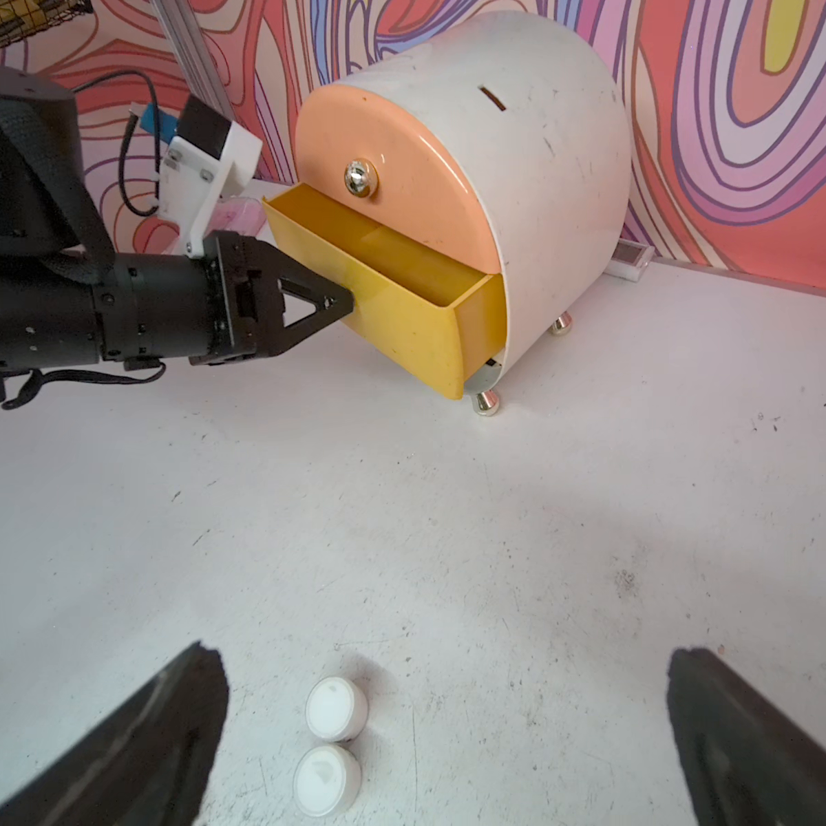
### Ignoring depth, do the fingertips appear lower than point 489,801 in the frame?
No.

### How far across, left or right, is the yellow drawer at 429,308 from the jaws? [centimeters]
I'd say 1.9cm left.

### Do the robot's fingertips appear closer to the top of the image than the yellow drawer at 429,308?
No.

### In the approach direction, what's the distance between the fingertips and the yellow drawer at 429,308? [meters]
The yellow drawer at 429,308: 0.229m.

